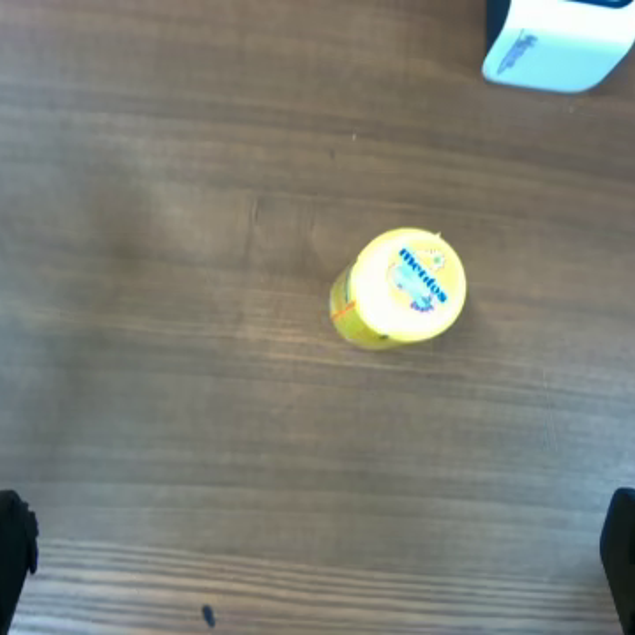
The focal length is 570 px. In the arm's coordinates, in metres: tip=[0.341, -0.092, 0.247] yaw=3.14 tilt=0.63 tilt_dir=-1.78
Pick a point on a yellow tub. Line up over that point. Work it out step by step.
Yellow tub: at (397, 297)
Spot straight below the gripper: (250, 439)
Offset right in the image ~ 0.065 m
Offset up in the image ~ 0.073 m
Image right, in the arm's axes = (cos(yaw), sin(yaw)) = (cos(3.14), sin(3.14)) = (-1.000, 0.002)
Image up, in the arm's axes = (-sin(yaw), cos(yaw)) = (-0.002, -1.000)
Move = offset right * image right + offset up * image up = 0.065 * (-1.000, 0.002) + 0.073 * (-0.002, -1.000) = (-0.065, -0.073) m
Target = tip + move = (0.341, -0.092) + (-0.065, -0.073) = (0.276, -0.165) m
Distance to move = sqrt((-0.065)**2 + (-0.073)**2) = 0.098 m
Lined up already (within 0.02 m)? 0.098 >= 0.02, so no
